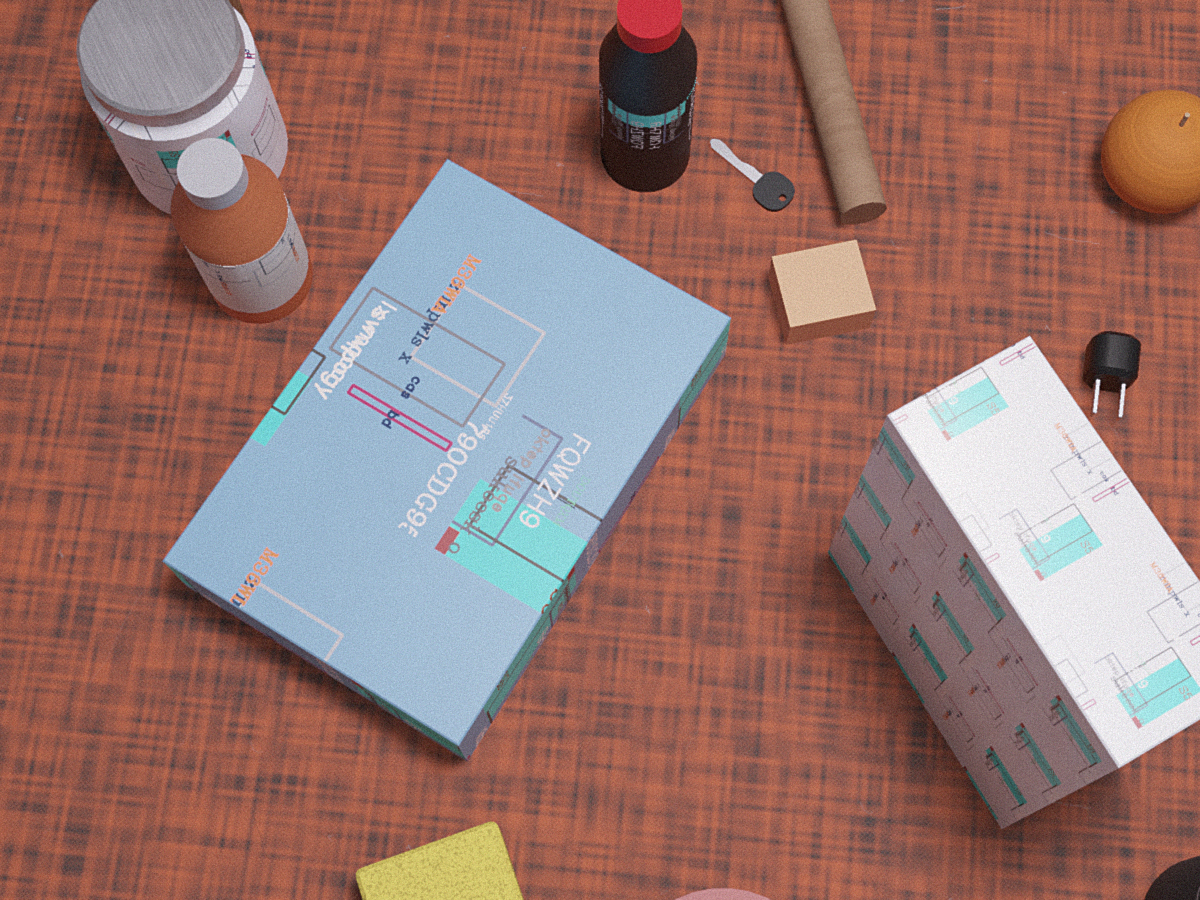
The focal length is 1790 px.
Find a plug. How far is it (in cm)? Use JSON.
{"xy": [1111, 365], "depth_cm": 88.5}
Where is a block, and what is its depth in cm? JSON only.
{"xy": [821, 292], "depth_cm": 90.2}
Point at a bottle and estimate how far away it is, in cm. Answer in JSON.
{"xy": [647, 95], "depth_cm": 85.2}
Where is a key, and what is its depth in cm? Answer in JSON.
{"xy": [763, 184], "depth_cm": 94.5}
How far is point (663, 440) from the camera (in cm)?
88.2
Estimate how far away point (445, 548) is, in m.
0.835
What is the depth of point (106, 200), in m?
0.949
